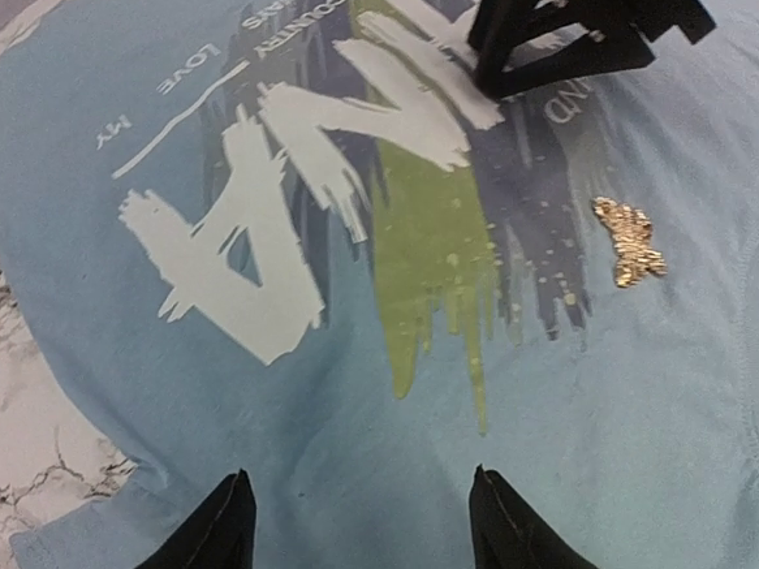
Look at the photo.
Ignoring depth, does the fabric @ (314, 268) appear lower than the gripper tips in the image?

No.

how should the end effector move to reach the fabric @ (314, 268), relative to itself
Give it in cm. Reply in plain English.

Move 1.8 centimetres left, 1.7 centimetres up and 9.0 centimetres forward.

